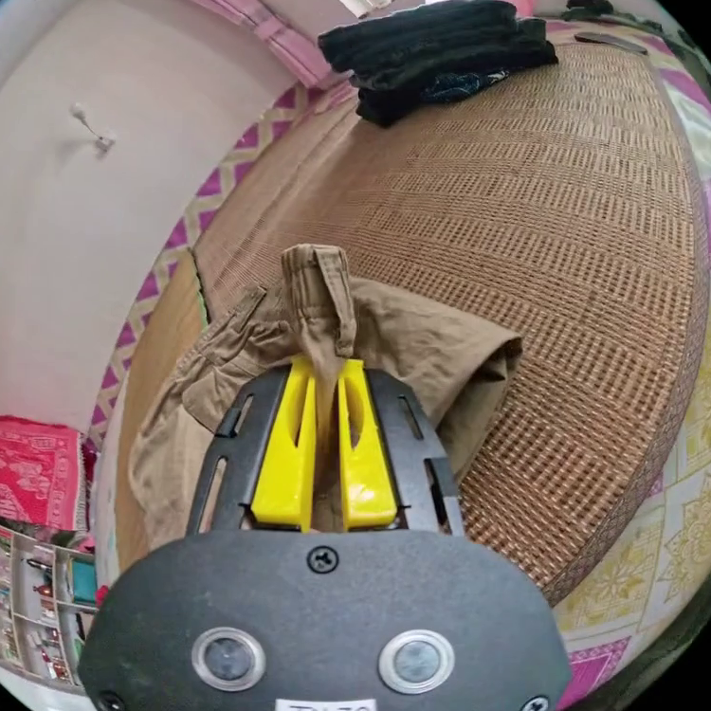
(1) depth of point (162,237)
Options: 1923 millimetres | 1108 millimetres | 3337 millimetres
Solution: 1923 millimetres
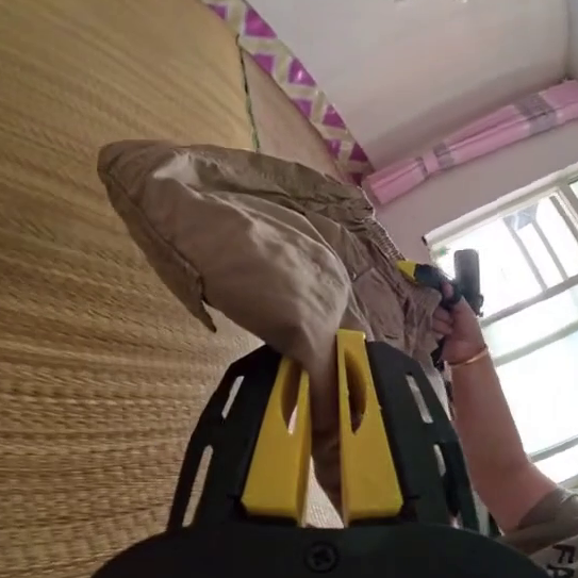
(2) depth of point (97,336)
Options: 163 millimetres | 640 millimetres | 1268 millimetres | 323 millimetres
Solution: 323 millimetres
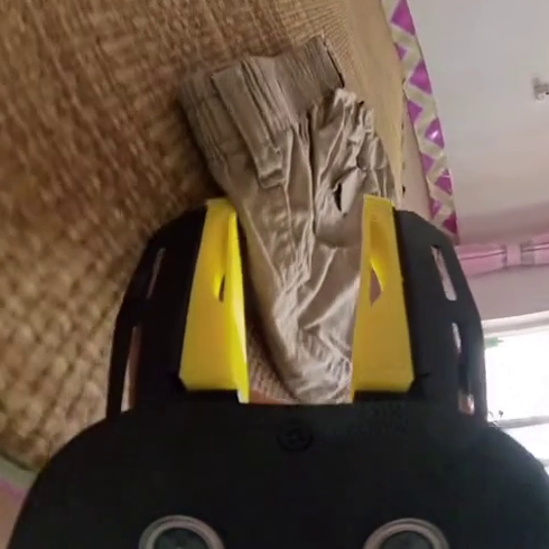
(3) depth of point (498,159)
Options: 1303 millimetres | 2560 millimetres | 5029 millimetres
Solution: 2560 millimetres
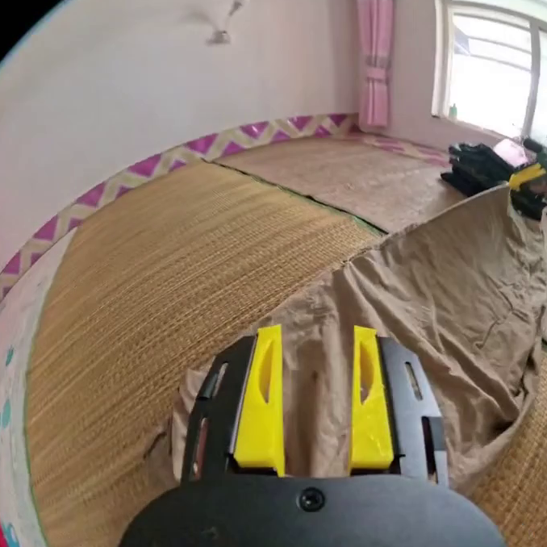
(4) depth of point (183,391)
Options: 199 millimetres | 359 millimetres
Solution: 359 millimetres
